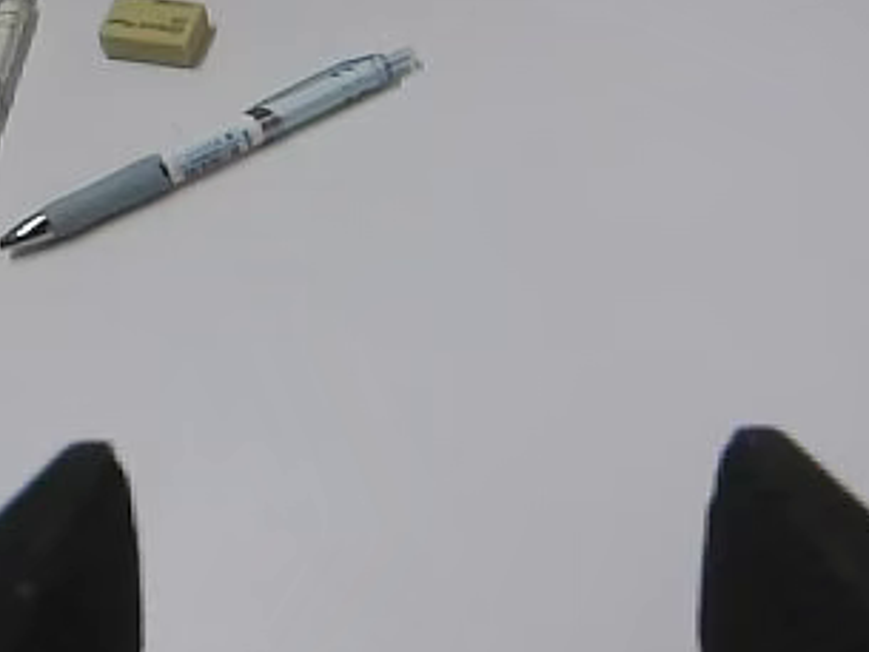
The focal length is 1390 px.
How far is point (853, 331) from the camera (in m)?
0.389
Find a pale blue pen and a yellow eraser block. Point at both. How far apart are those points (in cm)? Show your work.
Pale blue pen: at (334, 89), depth ≈ 44.7 cm
Yellow eraser block: at (143, 27), depth ≈ 46.3 cm
Gap across the image ≈ 6.8 cm
Depth gap = 46.3 - 44.7 = 1.6 cm
Distance = √(gap across the image² + depth gap²) = √(6.8² + 1.6²) = 7.0 cm
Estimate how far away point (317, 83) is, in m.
0.448
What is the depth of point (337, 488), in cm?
36.8
